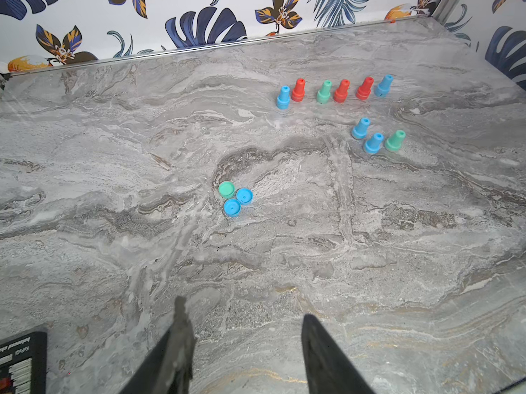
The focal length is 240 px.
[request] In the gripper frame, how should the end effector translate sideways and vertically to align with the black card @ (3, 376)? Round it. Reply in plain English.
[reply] Move the gripper 25 cm left and 19 cm down.
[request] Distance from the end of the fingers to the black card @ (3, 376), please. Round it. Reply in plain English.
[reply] 33 cm.
